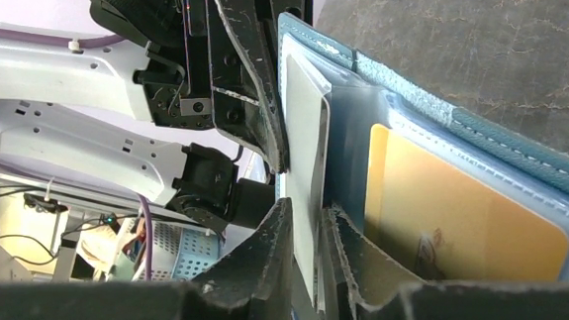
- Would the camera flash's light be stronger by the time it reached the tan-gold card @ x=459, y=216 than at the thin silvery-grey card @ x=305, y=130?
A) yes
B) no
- A
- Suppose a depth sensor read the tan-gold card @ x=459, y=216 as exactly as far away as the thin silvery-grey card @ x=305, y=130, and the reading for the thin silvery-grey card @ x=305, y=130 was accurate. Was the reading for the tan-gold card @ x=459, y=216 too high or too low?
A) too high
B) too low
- A
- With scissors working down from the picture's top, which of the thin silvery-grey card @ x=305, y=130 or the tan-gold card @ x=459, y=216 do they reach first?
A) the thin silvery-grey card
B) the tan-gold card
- A
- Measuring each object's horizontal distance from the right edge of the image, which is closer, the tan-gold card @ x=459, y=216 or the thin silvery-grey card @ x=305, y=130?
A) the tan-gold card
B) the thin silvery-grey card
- A
